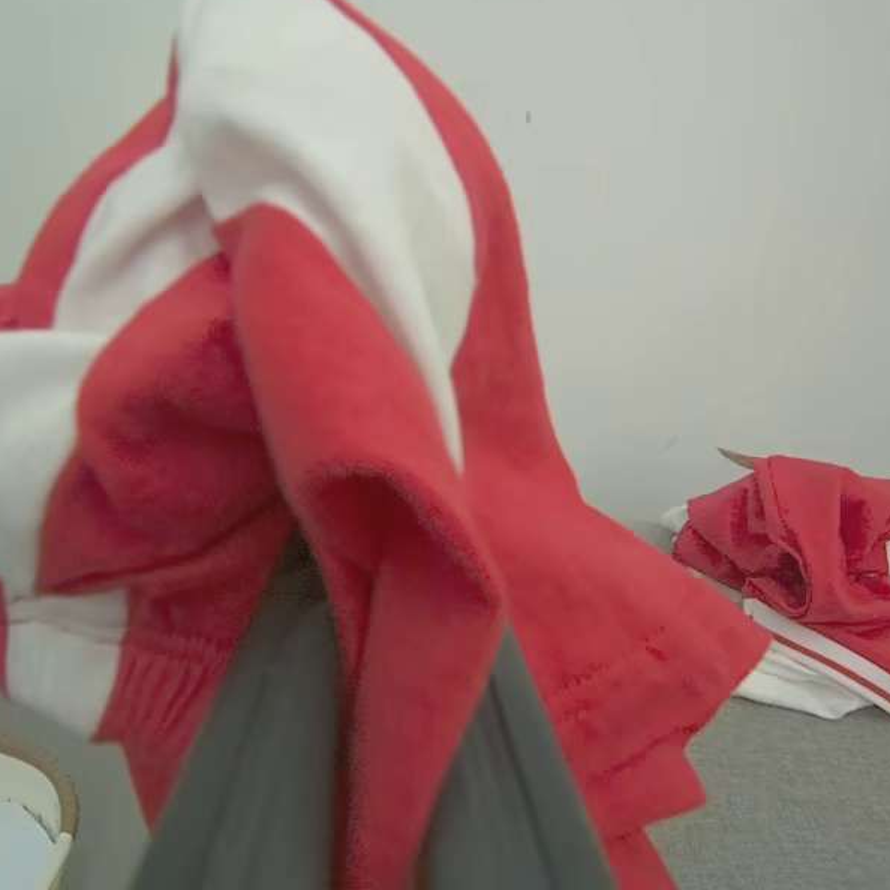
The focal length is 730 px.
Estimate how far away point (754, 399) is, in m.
0.616
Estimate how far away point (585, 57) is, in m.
0.533
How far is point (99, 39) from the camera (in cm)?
56.5
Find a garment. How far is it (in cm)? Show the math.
Position in the image: (856, 565)
Opposite edges: (829, 717), (832, 465)
Apparent size = √((832 - 829)² + (717 - 465)²) = 252 px
True size ≈ 12.3 cm
Distance = focal length · true size / apparent size = 730 · 12.3 / 252 = 35.6 cm
